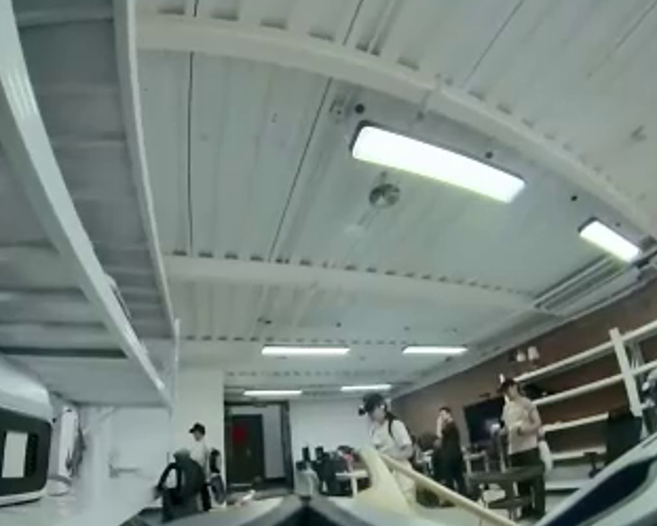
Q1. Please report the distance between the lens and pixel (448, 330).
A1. 503 centimetres

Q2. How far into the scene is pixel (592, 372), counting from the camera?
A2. 354 centimetres

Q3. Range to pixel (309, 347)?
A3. 404 centimetres

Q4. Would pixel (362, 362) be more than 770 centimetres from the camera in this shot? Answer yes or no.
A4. no

